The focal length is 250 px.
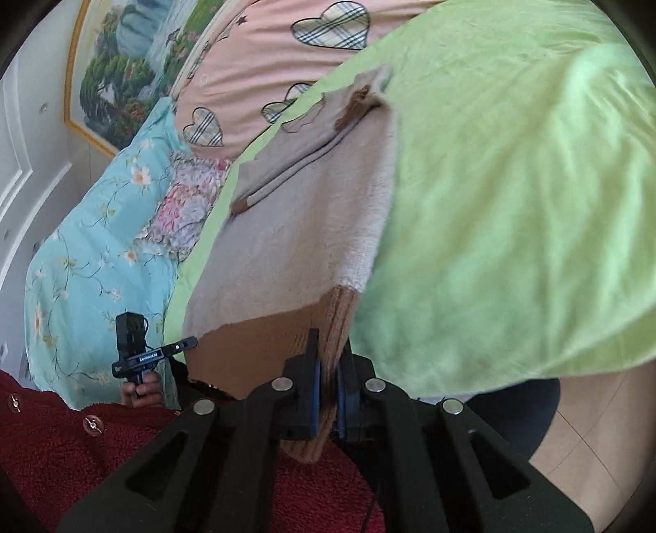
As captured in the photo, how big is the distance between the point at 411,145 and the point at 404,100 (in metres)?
0.124

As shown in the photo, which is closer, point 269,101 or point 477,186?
point 477,186

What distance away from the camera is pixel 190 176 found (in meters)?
0.841

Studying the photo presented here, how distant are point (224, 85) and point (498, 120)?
0.810 m

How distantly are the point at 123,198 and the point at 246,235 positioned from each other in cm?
68.1

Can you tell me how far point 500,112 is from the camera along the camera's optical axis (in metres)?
0.116

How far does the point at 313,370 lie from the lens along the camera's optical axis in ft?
0.296

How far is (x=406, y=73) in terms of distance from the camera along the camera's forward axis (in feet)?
0.991

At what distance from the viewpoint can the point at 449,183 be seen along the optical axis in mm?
129

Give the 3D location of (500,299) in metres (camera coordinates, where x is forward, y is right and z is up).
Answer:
(0.087, 0.074, -0.013)

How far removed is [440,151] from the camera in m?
0.149

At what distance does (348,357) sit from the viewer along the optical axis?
0.098 m

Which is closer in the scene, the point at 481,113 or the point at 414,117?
the point at 481,113

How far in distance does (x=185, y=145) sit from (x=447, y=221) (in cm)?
107.9

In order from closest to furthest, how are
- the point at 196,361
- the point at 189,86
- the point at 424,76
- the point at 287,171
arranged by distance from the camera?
the point at 424,76
the point at 196,361
the point at 287,171
the point at 189,86

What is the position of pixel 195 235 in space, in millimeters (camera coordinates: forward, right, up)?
(821, -466, 121)

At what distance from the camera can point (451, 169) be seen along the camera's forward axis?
5.22 inches

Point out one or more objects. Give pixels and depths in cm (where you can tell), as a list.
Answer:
- floral blue quilt (102, 246)
- pink heart-print cover (262, 74): 56.2 cm
